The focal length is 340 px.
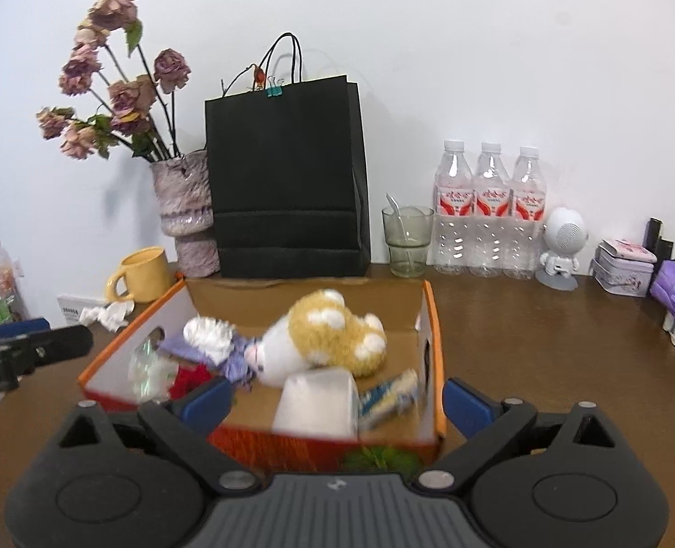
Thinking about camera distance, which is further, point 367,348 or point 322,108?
point 322,108

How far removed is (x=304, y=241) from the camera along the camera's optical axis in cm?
53.9

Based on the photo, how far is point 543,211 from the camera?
51.0cm

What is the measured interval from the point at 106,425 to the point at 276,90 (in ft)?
1.690

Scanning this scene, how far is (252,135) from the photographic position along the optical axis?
19.53 inches

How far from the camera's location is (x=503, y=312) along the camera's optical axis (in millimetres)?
445

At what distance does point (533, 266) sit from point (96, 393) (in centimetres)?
65.7

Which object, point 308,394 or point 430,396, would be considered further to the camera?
point 308,394

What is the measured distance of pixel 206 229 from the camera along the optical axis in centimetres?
59.6

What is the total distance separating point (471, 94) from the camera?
0.478 m

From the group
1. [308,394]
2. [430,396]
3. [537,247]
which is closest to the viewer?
[430,396]

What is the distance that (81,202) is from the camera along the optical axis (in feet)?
2.597

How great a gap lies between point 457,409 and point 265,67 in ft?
2.118

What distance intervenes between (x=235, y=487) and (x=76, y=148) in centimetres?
63.1

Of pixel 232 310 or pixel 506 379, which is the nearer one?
pixel 506 379

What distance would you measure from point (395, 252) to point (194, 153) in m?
0.397

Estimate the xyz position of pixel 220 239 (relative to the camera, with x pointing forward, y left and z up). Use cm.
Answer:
(57.6, 20.7, 6.3)

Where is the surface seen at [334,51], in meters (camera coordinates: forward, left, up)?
(0.501, 0.006, 0.391)

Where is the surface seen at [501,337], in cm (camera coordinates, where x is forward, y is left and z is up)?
(39.5, -21.0, -7.9)

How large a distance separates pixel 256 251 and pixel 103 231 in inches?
23.61

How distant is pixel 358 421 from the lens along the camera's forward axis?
0.839ft

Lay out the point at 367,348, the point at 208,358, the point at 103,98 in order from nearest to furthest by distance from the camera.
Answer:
the point at 367,348 < the point at 208,358 < the point at 103,98

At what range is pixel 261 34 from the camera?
0.509 m
